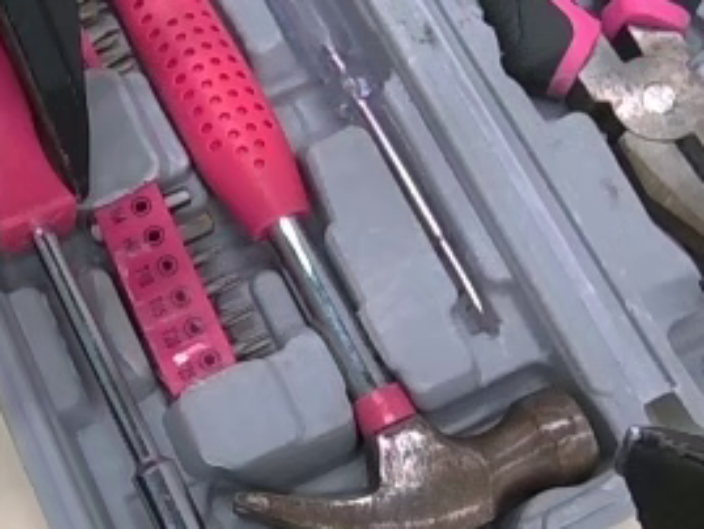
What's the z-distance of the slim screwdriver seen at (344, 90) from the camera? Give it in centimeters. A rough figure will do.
Maybe 25cm.
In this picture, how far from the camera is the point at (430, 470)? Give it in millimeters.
It's about 212mm away.
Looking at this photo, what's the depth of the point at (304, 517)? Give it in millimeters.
Close to 207mm.
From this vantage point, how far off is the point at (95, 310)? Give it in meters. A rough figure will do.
Roughly 0.22m.
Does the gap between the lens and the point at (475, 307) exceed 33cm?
no
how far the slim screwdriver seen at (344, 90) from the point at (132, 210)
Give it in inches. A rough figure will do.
Roughly 2in.
